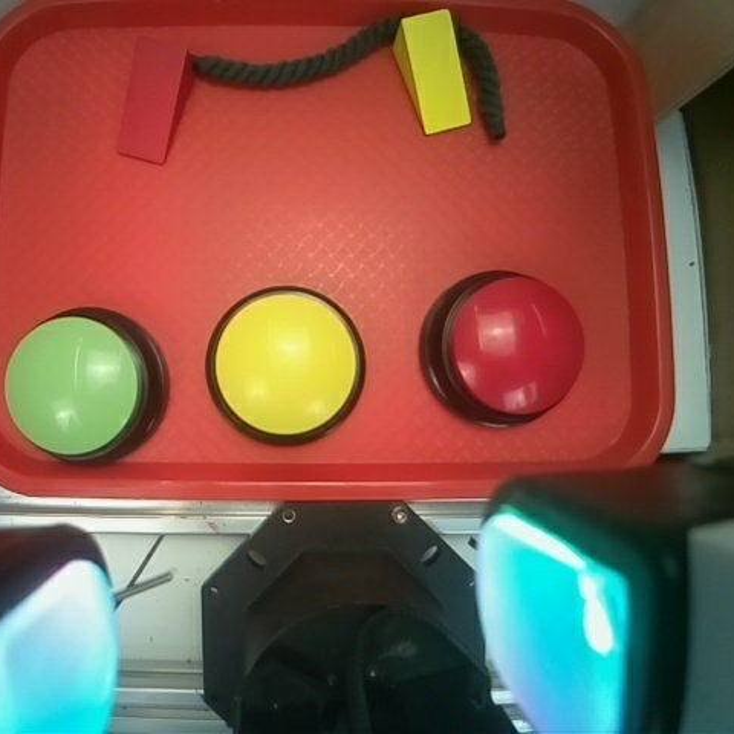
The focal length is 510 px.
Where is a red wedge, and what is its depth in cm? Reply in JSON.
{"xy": [155, 101], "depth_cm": 27.6}
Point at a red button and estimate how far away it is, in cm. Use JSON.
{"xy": [506, 346], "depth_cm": 25.2}
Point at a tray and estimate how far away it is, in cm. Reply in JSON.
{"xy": [297, 214], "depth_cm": 28.6}
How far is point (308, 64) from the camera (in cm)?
28.5
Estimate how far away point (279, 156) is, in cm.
28.8
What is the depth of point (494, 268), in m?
0.29
